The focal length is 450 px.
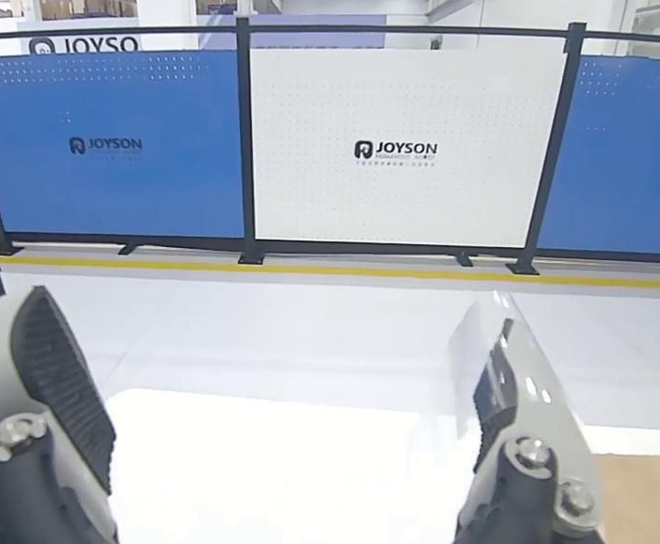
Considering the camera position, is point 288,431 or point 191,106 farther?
point 191,106

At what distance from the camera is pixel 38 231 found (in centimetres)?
240.1

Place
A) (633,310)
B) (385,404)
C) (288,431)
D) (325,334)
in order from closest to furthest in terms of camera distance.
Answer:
1. (288,431)
2. (385,404)
3. (325,334)
4. (633,310)

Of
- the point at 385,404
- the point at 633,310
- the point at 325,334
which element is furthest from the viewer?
the point at 633,310

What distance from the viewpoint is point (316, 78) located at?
2127mm

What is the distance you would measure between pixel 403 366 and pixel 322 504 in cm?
127.7

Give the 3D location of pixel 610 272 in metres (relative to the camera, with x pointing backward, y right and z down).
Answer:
(-2.538, 1.494, 0.003)

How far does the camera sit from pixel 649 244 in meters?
2.45

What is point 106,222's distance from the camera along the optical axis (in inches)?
94.15

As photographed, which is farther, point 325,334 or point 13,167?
point 13,167

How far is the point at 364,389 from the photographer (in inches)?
59.31

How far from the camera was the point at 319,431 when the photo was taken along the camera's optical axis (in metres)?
0.48

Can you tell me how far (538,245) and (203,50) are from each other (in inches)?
75.84

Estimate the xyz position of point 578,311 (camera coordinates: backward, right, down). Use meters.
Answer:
(-2.106, 1.106, 0.179)

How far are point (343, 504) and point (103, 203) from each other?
2.38 meters

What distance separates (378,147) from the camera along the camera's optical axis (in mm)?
2259

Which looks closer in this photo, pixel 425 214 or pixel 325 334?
pixel 325 334

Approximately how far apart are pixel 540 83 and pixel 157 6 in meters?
3.87

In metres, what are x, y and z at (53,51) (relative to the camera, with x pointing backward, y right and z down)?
(-2.049, -1.330, -1.075)

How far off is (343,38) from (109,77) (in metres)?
1.12

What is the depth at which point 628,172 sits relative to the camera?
90.51 inches

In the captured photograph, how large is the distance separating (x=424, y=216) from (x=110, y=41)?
5.759 ft

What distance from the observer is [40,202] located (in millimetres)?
2329
